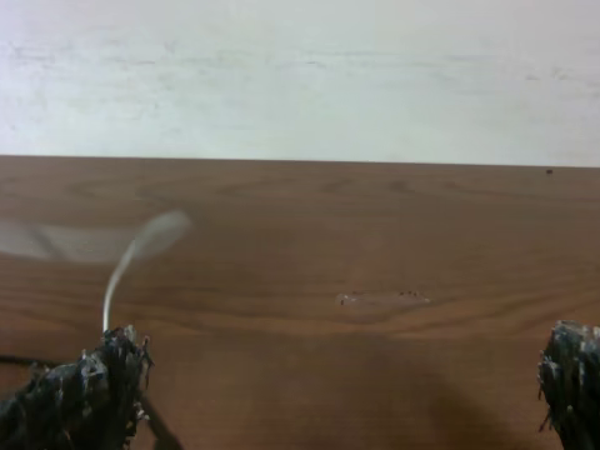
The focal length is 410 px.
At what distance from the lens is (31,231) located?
1.492 feet

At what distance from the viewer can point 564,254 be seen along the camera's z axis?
383 millimetres

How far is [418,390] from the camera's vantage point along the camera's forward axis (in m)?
0.266

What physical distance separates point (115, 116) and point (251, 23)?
0.774 ft

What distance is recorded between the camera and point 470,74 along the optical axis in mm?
509

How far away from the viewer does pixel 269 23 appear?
50.4cm

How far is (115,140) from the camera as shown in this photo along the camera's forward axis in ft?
1.985

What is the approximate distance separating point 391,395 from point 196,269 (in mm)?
213

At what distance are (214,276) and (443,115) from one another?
374 mm

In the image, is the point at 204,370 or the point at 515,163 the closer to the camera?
the point at 204,370

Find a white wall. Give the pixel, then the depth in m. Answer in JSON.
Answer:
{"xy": [335, 75], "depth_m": 0.528}

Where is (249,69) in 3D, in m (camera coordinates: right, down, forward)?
(-0.065, -0.203, 0.535)

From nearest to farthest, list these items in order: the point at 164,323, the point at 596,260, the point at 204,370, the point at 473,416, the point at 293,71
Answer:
the point at 473,416 < the point at 204,370 < the point at 164,323 < the point at 596,260 < the point at 293,71

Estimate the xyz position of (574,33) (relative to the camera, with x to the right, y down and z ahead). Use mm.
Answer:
(340, -238, 473)

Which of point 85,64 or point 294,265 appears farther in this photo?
point 85,64

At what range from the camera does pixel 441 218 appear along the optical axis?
1.473 feet

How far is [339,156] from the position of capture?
587mm

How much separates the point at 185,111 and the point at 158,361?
0.378 m
